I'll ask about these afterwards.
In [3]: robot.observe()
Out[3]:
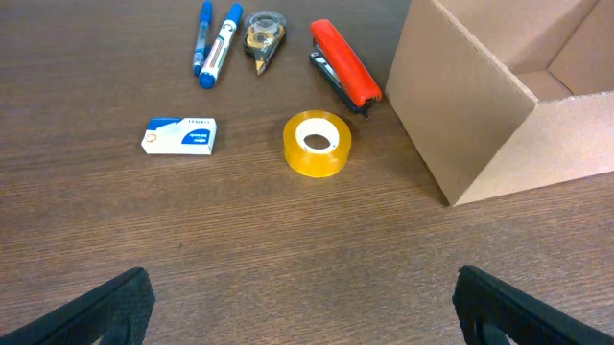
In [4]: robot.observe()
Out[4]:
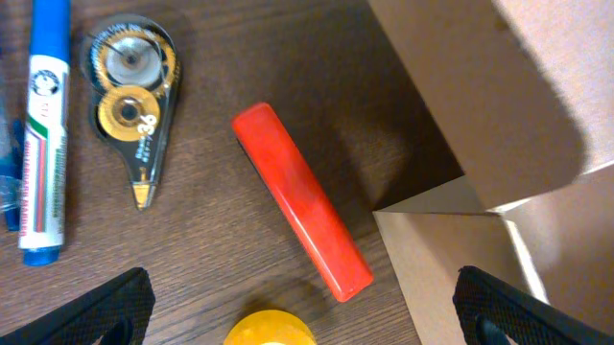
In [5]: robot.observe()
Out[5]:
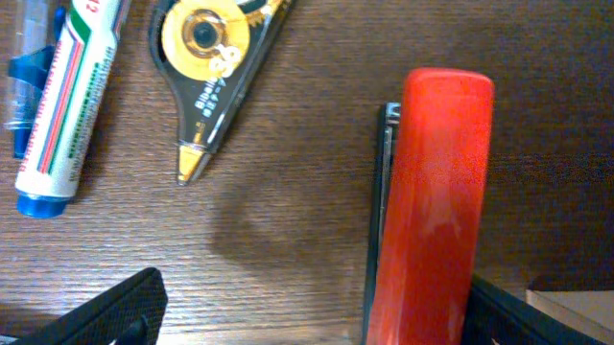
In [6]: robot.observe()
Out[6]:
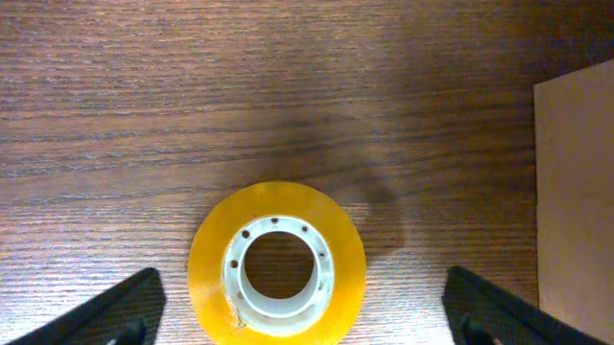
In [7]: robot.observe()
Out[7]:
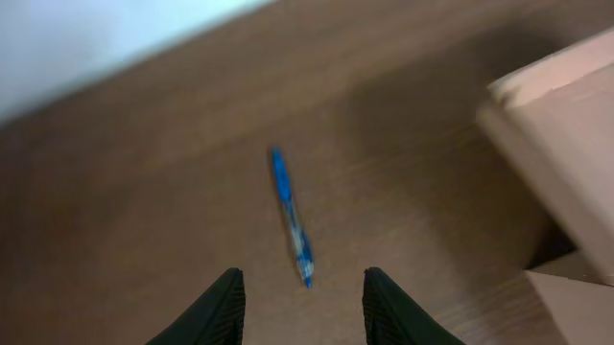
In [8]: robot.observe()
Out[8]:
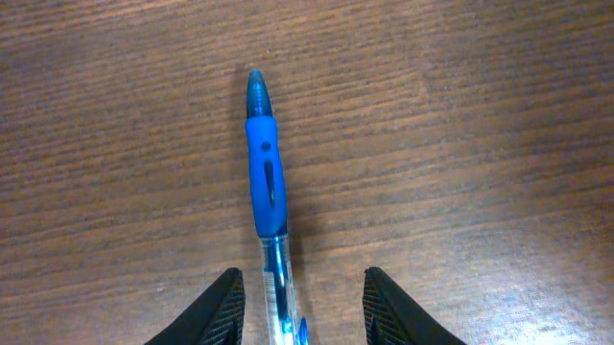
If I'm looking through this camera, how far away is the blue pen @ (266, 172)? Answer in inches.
4.1

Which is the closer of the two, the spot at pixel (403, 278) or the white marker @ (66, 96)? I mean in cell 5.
spot at pixel (403, 278)

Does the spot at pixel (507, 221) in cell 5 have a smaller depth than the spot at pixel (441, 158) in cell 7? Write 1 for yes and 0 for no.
1

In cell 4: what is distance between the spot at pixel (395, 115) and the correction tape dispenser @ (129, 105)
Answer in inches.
5.9

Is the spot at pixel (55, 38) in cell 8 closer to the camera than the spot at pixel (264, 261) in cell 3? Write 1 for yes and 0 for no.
1

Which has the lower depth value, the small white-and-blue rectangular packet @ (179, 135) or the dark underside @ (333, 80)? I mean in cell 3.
small white-and-blue rectangular packet

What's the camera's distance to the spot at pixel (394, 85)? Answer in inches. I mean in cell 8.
4.5

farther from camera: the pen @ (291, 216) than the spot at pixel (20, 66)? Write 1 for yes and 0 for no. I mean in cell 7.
0

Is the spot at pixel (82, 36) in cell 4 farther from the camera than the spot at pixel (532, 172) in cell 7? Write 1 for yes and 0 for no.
0

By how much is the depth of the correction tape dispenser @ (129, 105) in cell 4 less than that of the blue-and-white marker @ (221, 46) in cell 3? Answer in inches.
6.0

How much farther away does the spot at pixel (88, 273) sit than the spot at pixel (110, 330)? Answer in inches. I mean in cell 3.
4.7

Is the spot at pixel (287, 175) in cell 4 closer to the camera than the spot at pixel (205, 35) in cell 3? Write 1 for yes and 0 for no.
1

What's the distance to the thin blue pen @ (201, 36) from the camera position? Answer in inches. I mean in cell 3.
13.0

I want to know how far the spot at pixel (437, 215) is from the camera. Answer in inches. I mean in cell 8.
4.5

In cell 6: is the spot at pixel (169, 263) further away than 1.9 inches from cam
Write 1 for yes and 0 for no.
1

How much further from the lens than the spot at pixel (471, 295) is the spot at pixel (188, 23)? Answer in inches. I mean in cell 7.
3.7

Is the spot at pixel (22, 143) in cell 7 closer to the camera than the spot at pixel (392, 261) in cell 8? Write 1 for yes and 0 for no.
0

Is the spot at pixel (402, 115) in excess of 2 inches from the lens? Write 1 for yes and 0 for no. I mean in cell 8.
1

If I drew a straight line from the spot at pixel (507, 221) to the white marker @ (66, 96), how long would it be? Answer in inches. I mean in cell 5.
6.3

